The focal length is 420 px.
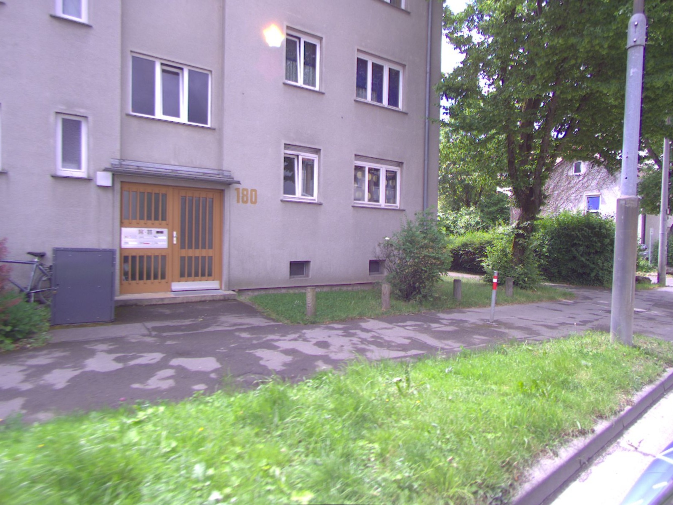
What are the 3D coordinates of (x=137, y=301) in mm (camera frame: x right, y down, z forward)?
(-3580, 855, 7522)

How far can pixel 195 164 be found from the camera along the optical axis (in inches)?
339

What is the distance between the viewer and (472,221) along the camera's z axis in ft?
132

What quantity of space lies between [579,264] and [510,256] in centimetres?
459

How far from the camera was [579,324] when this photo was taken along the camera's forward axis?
7.23m

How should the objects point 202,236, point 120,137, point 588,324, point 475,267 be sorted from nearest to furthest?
point 588,324 < point 120,137 < point 202,236 < point 475,267

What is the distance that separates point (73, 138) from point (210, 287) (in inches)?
142

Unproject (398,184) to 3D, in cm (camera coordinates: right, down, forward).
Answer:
(173, -182, 1165)

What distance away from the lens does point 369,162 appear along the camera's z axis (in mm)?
11001

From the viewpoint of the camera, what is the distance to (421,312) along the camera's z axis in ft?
25.7

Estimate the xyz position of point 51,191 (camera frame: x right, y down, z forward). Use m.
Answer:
(-4.85, -1.00, 7.08)

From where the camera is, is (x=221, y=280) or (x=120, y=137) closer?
(x=120, y=137)

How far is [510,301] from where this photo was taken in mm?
9543

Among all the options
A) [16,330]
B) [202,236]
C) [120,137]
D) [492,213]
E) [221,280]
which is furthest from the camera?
[492,213]

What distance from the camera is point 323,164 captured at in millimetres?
10073

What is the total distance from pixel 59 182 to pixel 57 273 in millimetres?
2142

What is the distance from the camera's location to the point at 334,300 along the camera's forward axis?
809 centimetres

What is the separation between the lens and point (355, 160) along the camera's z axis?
424 inches

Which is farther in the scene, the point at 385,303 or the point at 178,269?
the point at 178,269

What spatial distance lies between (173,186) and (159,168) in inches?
20.4

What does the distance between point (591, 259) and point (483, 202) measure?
28.7m

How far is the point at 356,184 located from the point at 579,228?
883cm

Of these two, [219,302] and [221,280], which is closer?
[219,302]
